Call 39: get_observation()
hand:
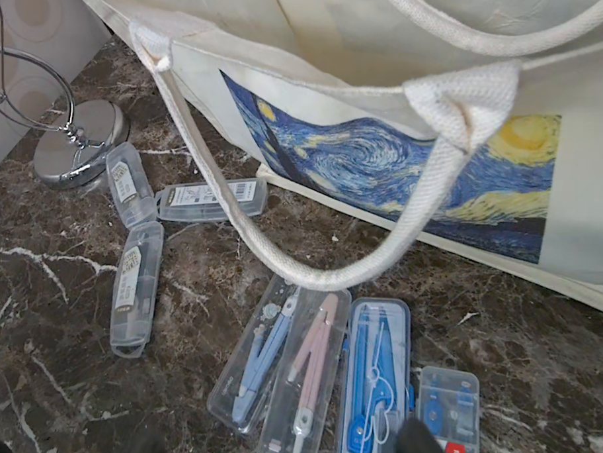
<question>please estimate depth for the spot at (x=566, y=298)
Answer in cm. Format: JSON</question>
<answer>{"result_cm": 36.5}</answer>
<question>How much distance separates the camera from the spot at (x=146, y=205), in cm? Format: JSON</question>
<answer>{"result_cm": 51.6}</answer>
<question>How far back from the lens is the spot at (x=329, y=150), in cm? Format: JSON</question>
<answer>{"result_cm": 29.1}</answer>
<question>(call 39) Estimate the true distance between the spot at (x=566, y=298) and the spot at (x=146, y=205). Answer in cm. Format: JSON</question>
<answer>{"result_cm": 42.8}</answer>
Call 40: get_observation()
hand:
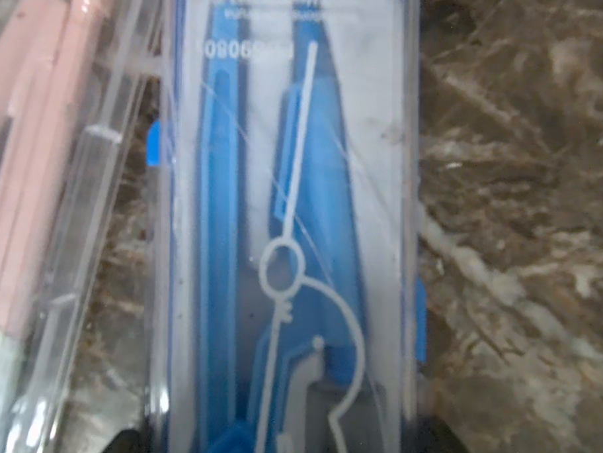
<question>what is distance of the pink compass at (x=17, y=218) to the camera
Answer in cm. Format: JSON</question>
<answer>{"result_cm": 8.8}</answer>
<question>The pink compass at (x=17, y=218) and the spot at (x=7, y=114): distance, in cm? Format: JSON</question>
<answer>{"result_cm": 2.0}</answer>
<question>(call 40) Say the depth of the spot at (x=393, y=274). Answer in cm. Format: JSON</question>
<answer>{"result_cm": 8.6}</answer>
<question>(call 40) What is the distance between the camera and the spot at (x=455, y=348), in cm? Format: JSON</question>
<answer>{"result_cm": 10.2}</answer>
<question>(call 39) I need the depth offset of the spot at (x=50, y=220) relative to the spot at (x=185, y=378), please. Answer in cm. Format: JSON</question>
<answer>{"result_cm": 15.7}</answer>
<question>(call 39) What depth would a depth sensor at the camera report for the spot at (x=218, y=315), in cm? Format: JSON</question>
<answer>{"result_cm": 43.6}</answer>
